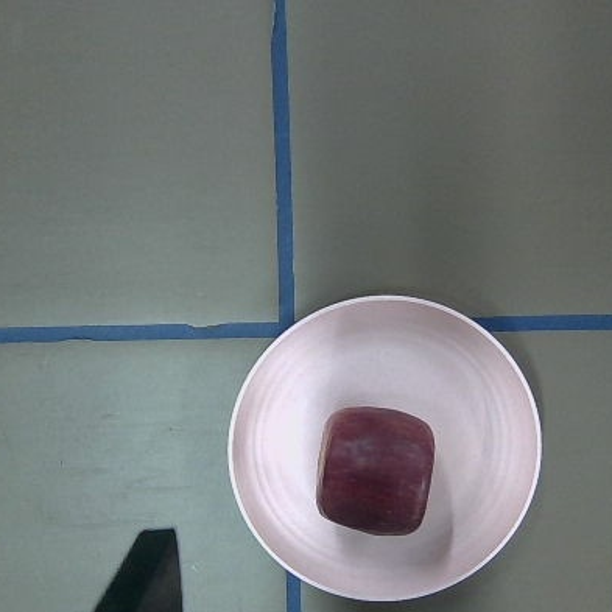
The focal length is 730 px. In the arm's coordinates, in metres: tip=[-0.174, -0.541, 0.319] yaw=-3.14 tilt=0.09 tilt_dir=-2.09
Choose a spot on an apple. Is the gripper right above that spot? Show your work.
Apple: pixel (376, 469)
Where the gripper would land: (351, 370)
Error right in the picture ≈ 0.011 m
Error up in the picture ≈ -0.046 m
Picture right, in the arm's axes = (cos(yaw), sin(yaw)) = (cos(-3.14), sin(-3.14)) = (-1.000, -0.002)
Picture up, in the arm's axes = (-sin(yaw), cos(yaw)) = (0.002, -1.000)
Move = error right × picture right + error up × picture up = 0.011 × (-1.000, -0.002) + (-0.046) × (0.002, -1.000) = (-0.011, 0.046) m
New position = tip + move = (-0.174, -0.541) + (-0.011, 0.046) = (-0.185, -0.495) m
Distance to move = √((-0.011)² + 0.046²) = 0.047 m
Lined up (within 0.02 m)? 0.047 ≥ 0.02, so no
